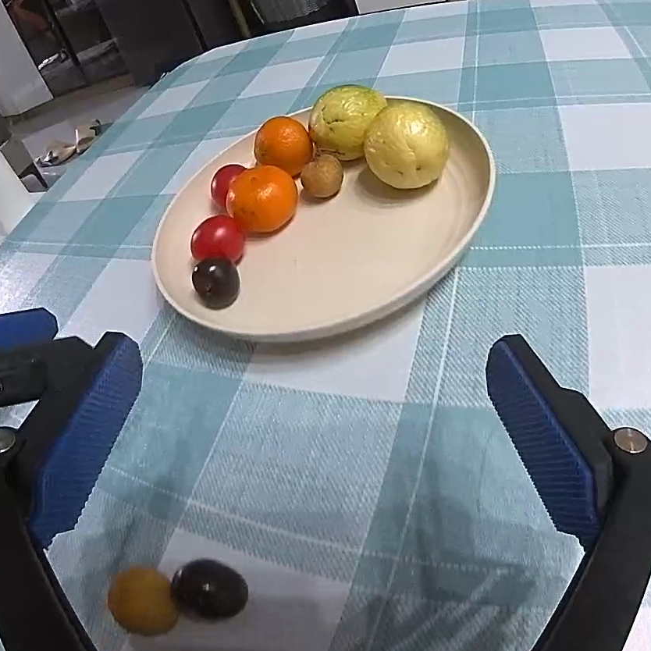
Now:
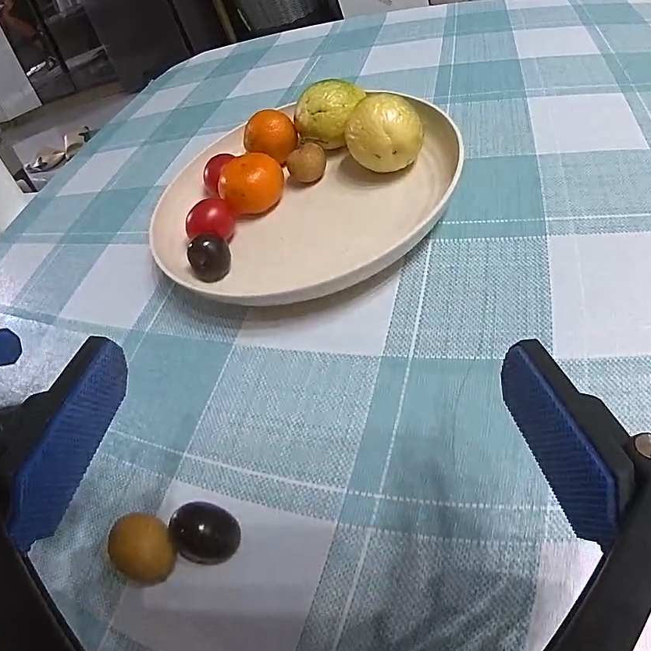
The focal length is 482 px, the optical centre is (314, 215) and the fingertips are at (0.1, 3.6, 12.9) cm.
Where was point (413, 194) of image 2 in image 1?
[438, 215]
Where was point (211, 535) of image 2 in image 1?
[216, 594]
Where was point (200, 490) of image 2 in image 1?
[205, 542]
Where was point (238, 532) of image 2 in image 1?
[245, 592]
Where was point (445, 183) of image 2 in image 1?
[473, 203]
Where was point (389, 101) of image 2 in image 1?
[413, 111]
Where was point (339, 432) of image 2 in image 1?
[356, 485]
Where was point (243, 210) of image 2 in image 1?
[254, 228]
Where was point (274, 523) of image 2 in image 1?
[284, 581]
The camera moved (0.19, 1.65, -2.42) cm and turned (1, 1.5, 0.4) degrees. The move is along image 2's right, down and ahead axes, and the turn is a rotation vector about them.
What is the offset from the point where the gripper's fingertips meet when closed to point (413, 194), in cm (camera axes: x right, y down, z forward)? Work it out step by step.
Match in image 1: (438, 215)
Lens distortion: small
With the camera's turn undone = (438, 215) rotated by (-1, -1.5, -0.4) degrees = (425, 223)
Parallax in y = 223 - 194 = 29 px
Pixels from centre = 223 - 215 = 8 px
Depth = (focal length · move down - pixels from centre · move ahead) / parallax = (482 · 1.65 - 8 · (-2.42)) / 29 = (795.3 - (-19.36)) / 29 = 814.66 / 29 = 28.1 cm
Right of the camera = (x - centre x) · depth / focal length = (413 - 314) · 28.1 / 482 = 5.8 cm
Down from the camera = (y - centre y) · depth / focal length = (194 - 215) · 28.1 / 482 = -1.2 cm
From the fingertips = (right, down, depth) - fingertips = (5.8, -1.2, 28.1) - (0.1, 3.6, 12.9) = (5.7, -4.8, 15.2) cm
Would closing now pinch that exact spot? no
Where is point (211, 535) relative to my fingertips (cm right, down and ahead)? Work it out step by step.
Match in image 1: (216, 594)
Lens distortion: too large to triangulate
Depth ≈ 14.6 cm
Right of the camera ≈ -3.8 cm
Down from the camera ≈ 11.8 cm
From the fingertips = (right, down, depth) - fingertips = (-3.8, 11.8, 14.6) - (0.1, 3.6, 12.9) = (-3.9, 8.2, 1.7) cm
Would closing now pinch that exact spot? no
